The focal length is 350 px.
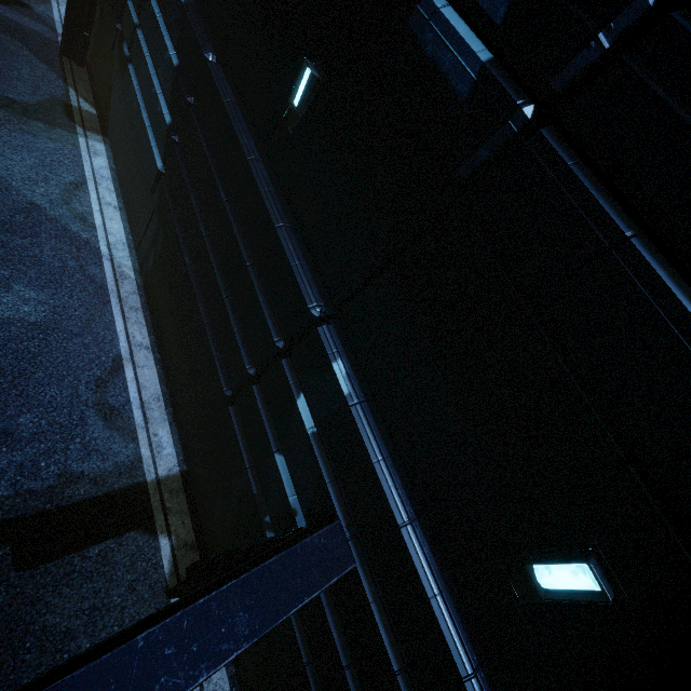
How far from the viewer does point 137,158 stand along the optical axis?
10023 millimetres

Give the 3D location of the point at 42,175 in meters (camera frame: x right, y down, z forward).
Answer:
(-8.51, -4.78, 9.71)

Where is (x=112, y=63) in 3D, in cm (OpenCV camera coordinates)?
(-766, -929, 1137)

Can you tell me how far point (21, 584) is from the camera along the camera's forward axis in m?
5.76

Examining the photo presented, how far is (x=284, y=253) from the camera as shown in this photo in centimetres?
525

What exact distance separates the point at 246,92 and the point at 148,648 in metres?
7.77

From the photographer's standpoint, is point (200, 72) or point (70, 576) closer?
point (70, 576)

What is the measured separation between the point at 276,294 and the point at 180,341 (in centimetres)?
419

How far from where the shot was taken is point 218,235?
6570 mm

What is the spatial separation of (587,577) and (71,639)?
7.86m

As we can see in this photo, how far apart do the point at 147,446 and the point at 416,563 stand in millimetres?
6806

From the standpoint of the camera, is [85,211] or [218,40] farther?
[85,211]

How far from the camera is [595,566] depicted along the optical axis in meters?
2.77

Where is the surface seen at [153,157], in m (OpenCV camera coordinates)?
(-4.79, -4.71, 8.63)

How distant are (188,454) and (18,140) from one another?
33.3ft

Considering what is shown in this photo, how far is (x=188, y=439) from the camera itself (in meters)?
8.25

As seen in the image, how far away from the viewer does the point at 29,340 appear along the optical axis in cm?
756

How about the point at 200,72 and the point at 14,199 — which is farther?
the point at 14,199

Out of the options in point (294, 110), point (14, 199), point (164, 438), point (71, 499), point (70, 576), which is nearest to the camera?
point (294, 110)

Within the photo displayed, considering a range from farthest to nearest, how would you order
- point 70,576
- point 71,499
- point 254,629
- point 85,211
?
point 85,211
point 71,499
point 70,576
point 254,629

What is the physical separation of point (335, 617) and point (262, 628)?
1880 millimetres

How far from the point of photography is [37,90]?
11070 mm

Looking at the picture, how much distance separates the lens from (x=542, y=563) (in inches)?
120
